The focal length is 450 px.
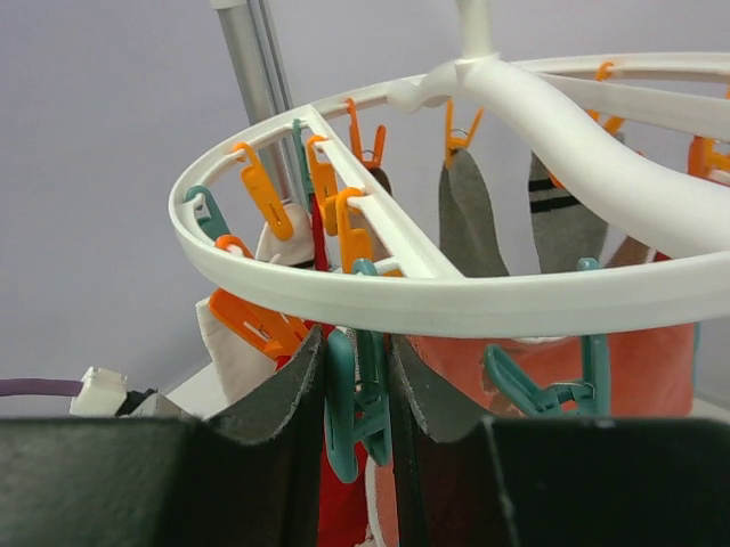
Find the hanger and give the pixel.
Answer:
(456, 299)

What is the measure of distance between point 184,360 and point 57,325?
232 mm

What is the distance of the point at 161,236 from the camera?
74.3cm

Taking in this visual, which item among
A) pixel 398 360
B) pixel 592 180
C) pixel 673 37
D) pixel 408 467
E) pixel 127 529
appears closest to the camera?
pixel 127 529

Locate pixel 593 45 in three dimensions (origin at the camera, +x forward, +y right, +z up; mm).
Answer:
(460, 241, 240)

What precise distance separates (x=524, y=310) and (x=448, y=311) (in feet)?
0.056

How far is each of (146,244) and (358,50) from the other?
1.497ft

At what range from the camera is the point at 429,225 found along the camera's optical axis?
29.62 inches

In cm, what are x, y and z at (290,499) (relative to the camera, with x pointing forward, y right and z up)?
(6.7, -1.1, -3.4)

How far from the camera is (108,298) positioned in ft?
2.311

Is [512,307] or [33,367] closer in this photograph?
[512,307]

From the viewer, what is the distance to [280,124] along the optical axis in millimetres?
272

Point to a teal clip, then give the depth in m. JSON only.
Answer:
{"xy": [356, 416], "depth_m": 0.136}

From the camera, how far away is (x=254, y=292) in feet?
0.443

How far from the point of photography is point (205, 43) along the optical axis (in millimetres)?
709

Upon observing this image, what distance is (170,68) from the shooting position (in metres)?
0.680

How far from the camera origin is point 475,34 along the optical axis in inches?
7.81

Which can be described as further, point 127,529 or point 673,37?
point 673,37

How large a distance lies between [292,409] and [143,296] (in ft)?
2.477
